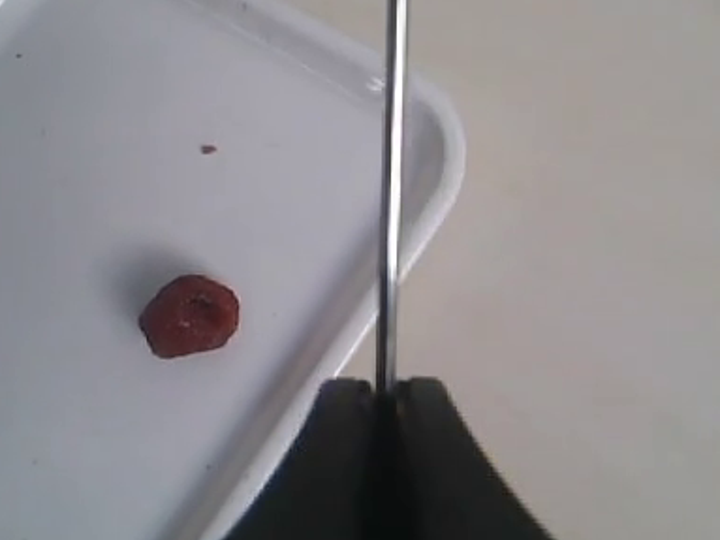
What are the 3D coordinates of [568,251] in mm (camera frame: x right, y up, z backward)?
(60, 5, -266)

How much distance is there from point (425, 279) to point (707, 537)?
100mm

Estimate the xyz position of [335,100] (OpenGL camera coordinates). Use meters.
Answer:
(-0.008, 0.055, -0.295)

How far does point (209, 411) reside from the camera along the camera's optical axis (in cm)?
28.1

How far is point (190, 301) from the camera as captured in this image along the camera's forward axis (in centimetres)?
26.8

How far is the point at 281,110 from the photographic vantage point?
29.9 cm

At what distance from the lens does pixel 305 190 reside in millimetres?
290

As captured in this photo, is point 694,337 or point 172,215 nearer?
point 694,337

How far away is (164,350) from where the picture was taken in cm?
26.9

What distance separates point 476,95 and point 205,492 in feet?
0.470

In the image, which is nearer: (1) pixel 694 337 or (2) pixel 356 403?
(2) pixel 356 403

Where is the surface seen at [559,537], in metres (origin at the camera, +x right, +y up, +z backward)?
(0.052, -0.069, -0.249)

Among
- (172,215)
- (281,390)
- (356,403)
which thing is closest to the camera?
(356,403)

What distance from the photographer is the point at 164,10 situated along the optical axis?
1.051ft

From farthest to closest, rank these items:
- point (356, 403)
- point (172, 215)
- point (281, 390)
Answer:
point (172, 215), point (281, 390), point (356, 403)

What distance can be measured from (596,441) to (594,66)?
11.0 centimetres

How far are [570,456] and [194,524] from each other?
0.108 m

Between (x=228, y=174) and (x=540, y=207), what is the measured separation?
0.329 ft

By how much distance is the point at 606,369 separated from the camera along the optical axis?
25.6cm

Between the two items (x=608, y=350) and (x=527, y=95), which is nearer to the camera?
(x=608, y=350)

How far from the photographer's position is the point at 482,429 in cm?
26.1

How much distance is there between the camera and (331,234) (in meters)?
0.285

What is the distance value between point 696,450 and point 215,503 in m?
0.133
